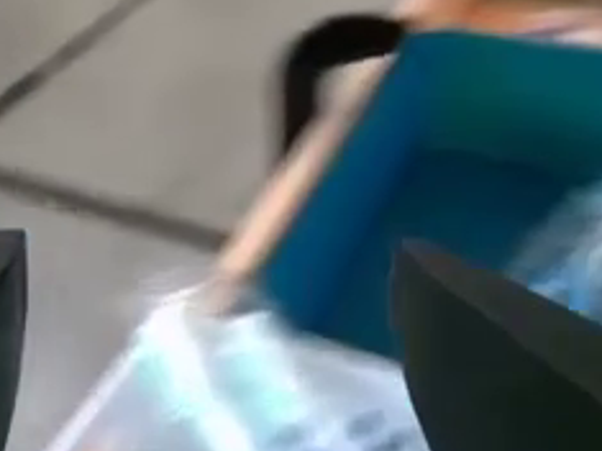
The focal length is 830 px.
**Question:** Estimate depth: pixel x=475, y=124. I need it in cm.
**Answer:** ~45.7 cm.

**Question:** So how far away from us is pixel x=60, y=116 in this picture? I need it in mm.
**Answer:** ~2116 mm.

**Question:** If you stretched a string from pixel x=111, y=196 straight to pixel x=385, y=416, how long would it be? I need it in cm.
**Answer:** ~168.1 cm.

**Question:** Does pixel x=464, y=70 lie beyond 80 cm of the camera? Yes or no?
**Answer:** No.

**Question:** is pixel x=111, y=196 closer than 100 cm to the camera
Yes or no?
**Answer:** No.

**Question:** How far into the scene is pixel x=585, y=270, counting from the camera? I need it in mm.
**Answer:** ~376 mm.

